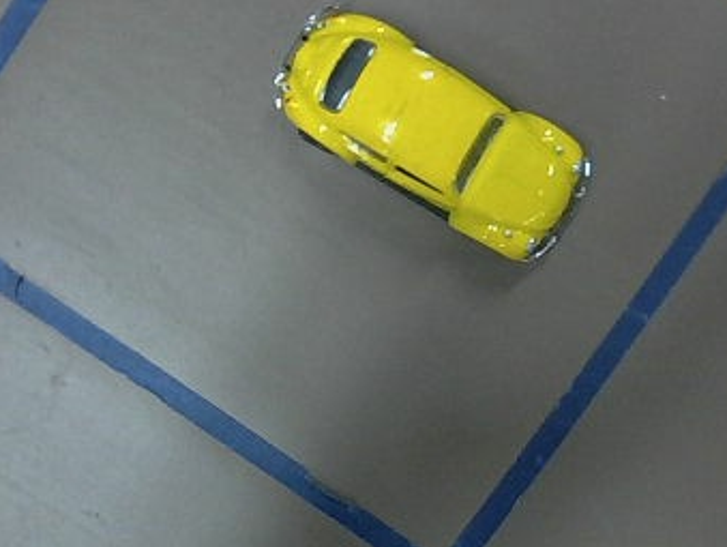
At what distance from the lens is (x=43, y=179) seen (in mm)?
364

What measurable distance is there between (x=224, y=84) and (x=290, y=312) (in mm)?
85

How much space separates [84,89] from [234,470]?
14.9 cm

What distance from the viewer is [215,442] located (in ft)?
1.208

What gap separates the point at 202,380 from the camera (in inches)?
14.45

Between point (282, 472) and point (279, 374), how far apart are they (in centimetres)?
3.7

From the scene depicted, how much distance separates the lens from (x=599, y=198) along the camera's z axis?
1.191ft

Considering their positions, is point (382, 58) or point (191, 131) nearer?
point (382, 58)

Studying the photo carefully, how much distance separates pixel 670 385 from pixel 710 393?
0.016 meters

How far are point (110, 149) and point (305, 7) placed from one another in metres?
0.087

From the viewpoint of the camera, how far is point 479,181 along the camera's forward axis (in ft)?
1.083

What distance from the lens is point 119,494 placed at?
36.9 cm

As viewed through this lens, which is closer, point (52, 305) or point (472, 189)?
point (472, 189)

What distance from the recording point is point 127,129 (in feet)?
1.191

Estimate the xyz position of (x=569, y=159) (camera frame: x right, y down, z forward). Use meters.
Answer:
(0.070, -0.039, 0.341)

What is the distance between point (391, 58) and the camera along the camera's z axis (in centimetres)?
32.8

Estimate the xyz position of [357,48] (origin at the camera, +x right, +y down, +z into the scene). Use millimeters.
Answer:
(-2, -73, 330)

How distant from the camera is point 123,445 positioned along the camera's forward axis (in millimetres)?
368

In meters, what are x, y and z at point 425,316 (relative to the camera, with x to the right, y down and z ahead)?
(0.023, 0.016, 0.366)

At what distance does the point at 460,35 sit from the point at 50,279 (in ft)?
0.567

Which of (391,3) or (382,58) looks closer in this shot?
(382,58)
